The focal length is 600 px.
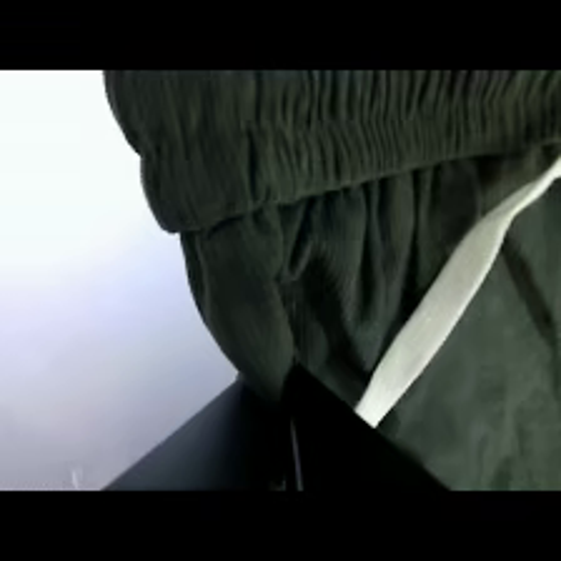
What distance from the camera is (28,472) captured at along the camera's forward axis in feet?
0.551

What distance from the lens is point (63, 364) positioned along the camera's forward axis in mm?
162

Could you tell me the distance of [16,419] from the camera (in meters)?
0.162

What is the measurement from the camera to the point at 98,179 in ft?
0.493

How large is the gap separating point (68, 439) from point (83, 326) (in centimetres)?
3.4

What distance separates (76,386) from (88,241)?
41 millimetres

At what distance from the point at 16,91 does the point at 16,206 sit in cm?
2.6

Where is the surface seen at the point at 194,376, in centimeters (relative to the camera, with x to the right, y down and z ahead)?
(-2.0, 2.6, 18.1)

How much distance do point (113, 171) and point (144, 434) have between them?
78 millimetres

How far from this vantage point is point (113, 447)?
177 mm

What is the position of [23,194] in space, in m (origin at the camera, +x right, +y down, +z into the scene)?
(-0.057, -0.023, 0.144)

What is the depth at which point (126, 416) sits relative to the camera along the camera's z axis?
0.575ft

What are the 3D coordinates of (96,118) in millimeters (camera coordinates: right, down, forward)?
(-40, -41, 145)

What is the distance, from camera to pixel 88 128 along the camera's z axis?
0.476 ft

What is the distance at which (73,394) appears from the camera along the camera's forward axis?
0.545 ft

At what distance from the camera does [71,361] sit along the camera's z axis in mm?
163
